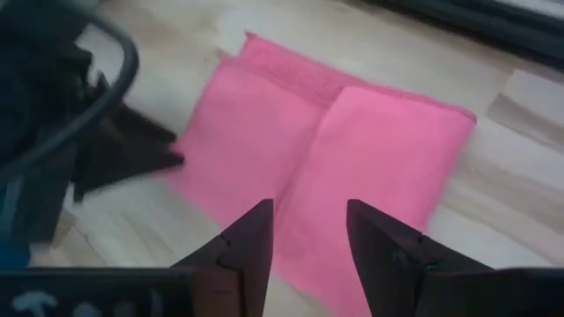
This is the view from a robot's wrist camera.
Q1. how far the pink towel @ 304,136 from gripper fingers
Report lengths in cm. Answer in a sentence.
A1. Distance from the claw tips to the pink towel @ 304,136 is estimated at 13.1 centimetres.

